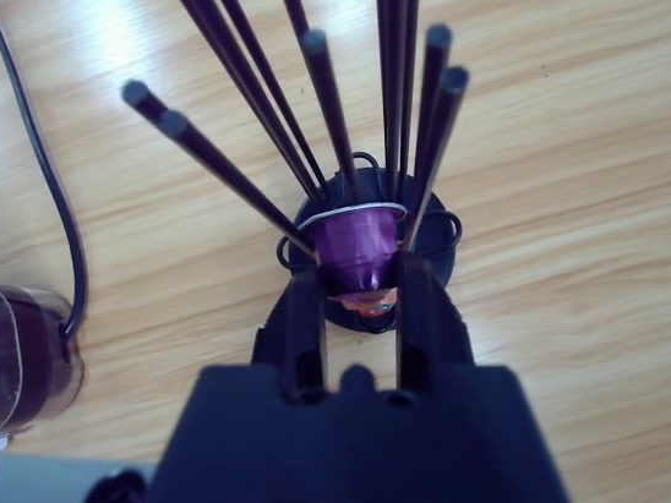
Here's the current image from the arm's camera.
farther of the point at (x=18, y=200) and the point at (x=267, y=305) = The point at (x=18, y=200)
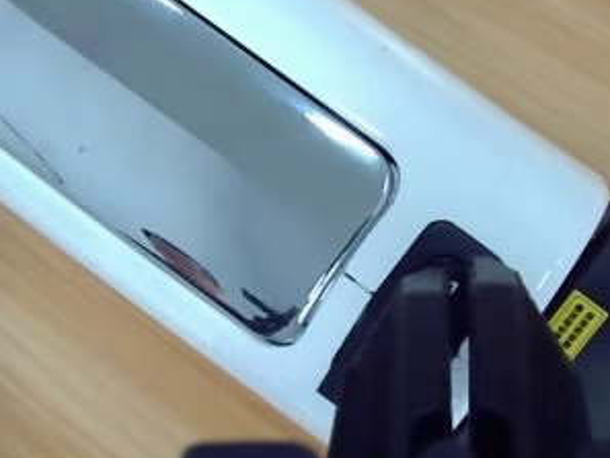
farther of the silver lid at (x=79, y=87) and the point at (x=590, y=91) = The point at (x=590, y=91)
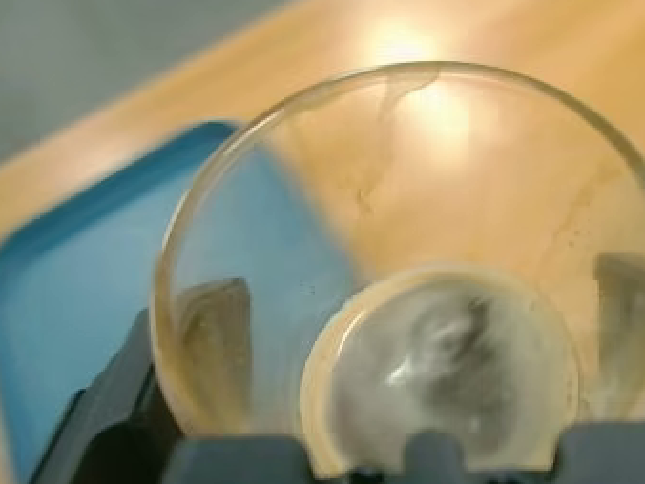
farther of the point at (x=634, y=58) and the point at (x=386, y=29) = The point at (x=386, y=29)
